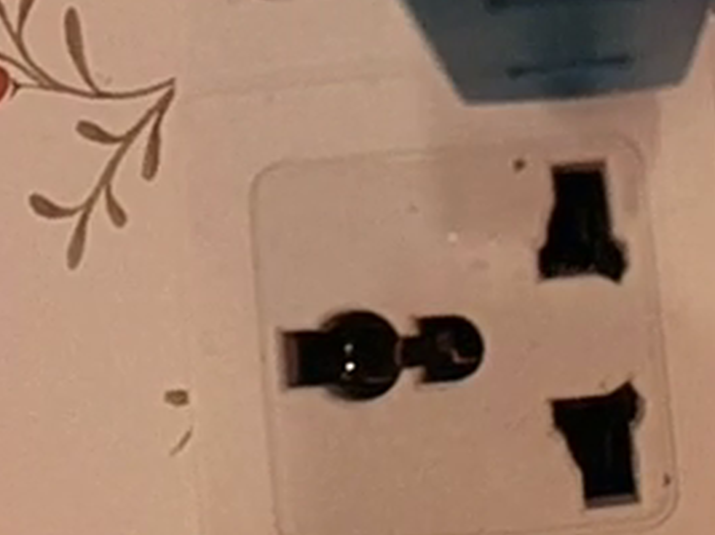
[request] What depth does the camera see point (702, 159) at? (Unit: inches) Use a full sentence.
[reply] Point (702, 159) is at a depth of 2.9 in.
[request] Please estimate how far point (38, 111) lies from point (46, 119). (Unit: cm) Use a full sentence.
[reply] The distance from point (38, 111) to point (46, 119) is 0.2 cm.
